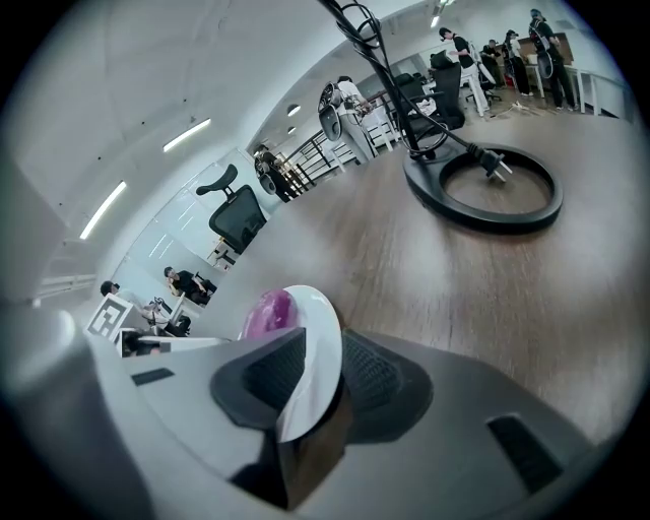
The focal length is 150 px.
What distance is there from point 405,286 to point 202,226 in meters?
4.654

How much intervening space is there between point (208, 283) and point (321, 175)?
3.838 meters

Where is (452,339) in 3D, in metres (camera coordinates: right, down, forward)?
(0.075, 0.049, 0.068)

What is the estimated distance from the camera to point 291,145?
415.3 cm

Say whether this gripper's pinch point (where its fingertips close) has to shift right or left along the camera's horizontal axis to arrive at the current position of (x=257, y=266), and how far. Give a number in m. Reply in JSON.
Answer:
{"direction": "left", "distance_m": 0.145}

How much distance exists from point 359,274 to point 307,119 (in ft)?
17.603

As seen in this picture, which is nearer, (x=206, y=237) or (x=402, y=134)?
(x=402, y=134)

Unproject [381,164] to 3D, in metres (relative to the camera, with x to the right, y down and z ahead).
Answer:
(0.122, -0.196, 0.285)

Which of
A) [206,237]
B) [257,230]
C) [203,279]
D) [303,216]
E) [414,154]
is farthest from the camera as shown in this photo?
[206,237]

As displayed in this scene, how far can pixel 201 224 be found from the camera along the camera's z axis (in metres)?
3.356

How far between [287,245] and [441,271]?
0.853 ft

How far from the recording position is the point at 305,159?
3.746m

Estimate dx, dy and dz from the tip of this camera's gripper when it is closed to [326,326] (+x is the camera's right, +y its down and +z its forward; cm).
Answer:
(0.9, 0.9, 2.2)

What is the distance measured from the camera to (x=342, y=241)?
196mm

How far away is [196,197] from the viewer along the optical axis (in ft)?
10.679

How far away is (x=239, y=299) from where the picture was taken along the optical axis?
289 mm

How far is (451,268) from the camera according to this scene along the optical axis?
0.304ft

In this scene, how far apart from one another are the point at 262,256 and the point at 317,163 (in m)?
4.072

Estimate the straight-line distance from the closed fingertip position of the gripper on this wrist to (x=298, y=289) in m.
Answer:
0.063

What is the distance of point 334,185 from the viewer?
0.371m

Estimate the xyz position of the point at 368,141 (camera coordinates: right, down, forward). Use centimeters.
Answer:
(57.0, -147.6, 166.6)

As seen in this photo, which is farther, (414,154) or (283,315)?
(414,154)

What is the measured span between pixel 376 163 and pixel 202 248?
175.63 inches

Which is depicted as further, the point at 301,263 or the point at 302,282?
the point at 301,263

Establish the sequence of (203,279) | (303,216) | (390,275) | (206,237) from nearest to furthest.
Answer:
(390,275), (303,216), (203,279), (206,237)

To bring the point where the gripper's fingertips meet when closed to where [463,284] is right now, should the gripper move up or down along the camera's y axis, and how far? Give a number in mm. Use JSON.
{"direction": "up", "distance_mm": 34}

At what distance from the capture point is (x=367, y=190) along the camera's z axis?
246 mm
